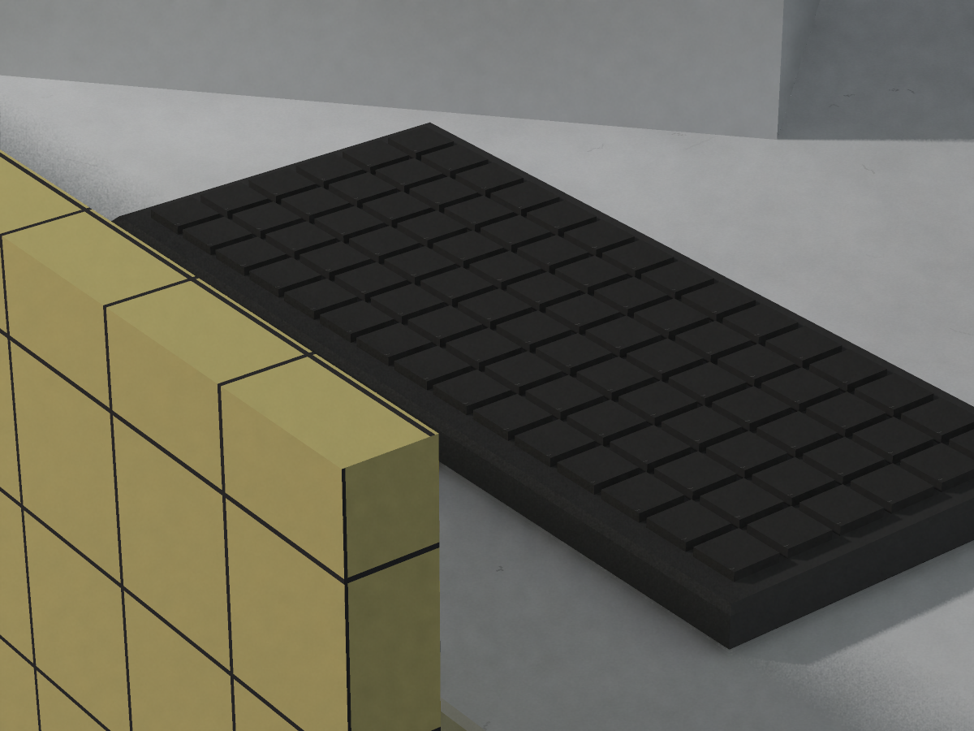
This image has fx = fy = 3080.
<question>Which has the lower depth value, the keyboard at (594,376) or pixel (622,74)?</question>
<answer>The keyboard at (594,376)</answer>
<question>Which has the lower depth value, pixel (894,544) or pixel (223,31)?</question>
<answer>Pixel (894,544)</answer>
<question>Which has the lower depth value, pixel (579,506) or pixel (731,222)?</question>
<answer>Pixel (579,506)</answer>
